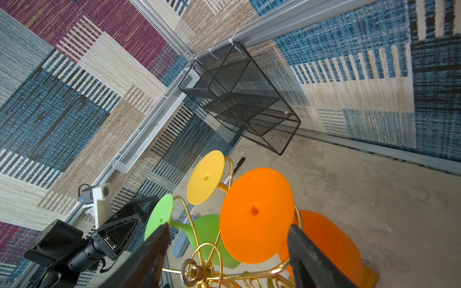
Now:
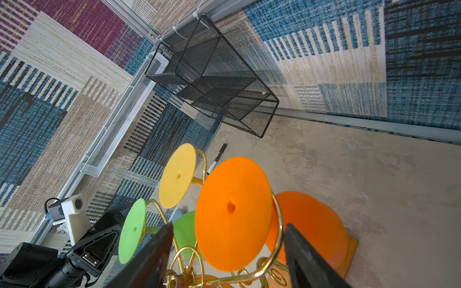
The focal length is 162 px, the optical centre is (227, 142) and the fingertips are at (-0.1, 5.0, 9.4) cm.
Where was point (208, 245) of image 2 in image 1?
[231, 240]
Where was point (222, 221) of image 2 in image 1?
[246, 222]
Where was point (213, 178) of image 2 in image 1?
[239, 183]
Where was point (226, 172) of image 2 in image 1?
[253, 180]
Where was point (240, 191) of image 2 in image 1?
[264, 198]
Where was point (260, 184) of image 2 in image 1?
[284, 194]
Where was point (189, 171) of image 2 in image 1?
[216, 175]
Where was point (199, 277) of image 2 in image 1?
[216, 273]
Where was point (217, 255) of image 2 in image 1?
[239, 249]
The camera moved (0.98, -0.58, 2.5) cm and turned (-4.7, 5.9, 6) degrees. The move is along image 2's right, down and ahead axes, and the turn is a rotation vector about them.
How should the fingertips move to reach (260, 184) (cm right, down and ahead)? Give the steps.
Match in image 1: (284, 194)
Lens distortion: small, but non-square pixels can throw off triangulation
Estimated depth ≈ 11.7 cm
Right of the camera ≈ 2.3 cm
Down from the camera ≈ 2.9 cm
From the fingertips = (right, down, depth) − fingertips = (2.3, 2.9, 11.7) − (-0.1, 5.0, 9.4) = (2.4, -2.1, 2.3) cm
Is that point where the fingertips would close? no
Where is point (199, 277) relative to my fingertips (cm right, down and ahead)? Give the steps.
Match in image 1: (216, 273)
Lens distortion: small
With the camera's turn undone = (216, 273) rotated by (4.7, -5.9, -6) degrees = (213, 254)
Shift in y = 254 − 277 = -23 px
Pixels from centre = 254 − 142 = 112 px
Depth = (focal length × move down − pixels from centre × move ahead) ÷ shift = (162 × (-0.58) − 112 × 2.5) ÷ (-23) = (-93.96 − 280) ÷ (-23) = -373.96 ÷ (-23) = 16.3 cm
Right of the camera ≈ -2.8 cm
Down from the camera ≈ 12.8 cm
From the fingertips = (right, down, depth) − fingertips = (-2.8, 12.8, 16.3) − (-0.1, 5.0, 9.4) = (-2.7, 7.8, 6.9) cm
Is that point where the fingertips would close? no
